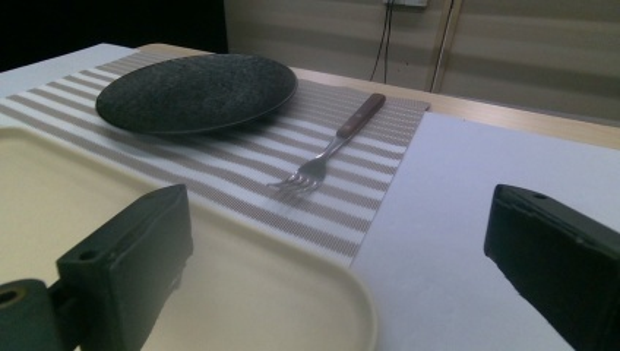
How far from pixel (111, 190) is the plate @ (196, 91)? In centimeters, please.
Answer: Around 17.2 cm
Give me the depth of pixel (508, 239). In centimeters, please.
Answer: Around 8.1 cm
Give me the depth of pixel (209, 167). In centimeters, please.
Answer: Around 26.2 cm
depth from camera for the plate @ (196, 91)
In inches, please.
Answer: Around 14.5 in
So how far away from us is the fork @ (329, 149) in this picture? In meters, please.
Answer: Around 0.282 m
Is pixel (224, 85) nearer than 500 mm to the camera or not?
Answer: Yes
